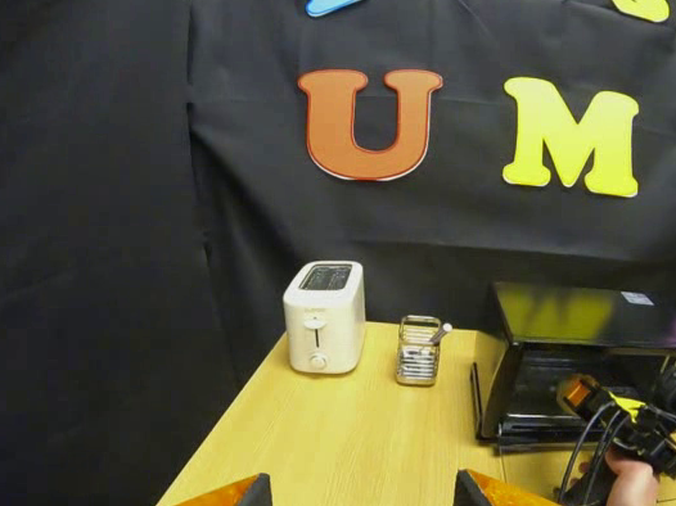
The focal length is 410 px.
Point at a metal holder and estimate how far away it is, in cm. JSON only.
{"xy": [424, 331], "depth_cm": 69.0}
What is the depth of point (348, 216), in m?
0.870
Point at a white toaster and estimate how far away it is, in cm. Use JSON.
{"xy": [328, 287], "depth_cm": 67.2}
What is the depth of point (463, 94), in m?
0.747
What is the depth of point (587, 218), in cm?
82.4
